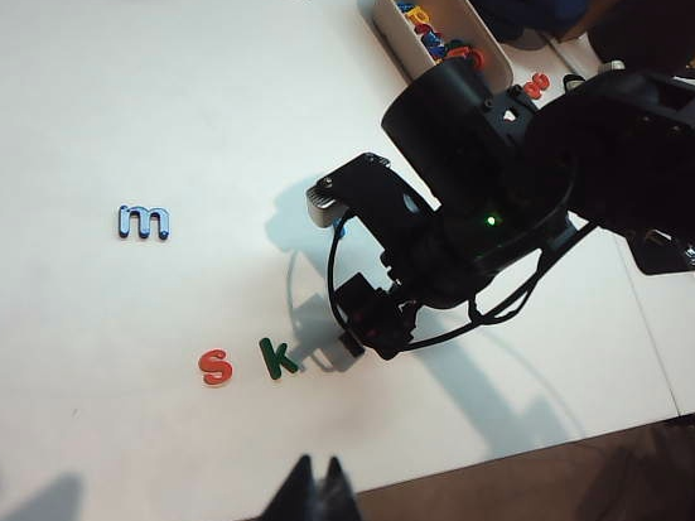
pixel (19, 322) to pixel (604, 88) depth separation:
12.8 cm.
pixel (621, 191) or pixel (559, 13) farther away:
Pixel (559, 13).
dist pixel (327, 133) to pixel (559, 13):
35.0 cm.
pixel (1, 333) depth estimate:
36.7 cm.
distance pixel (19, 322) to pixel (1, 333):
1.1 cm.
depth to pixel (604, 290):
62.6 cm.
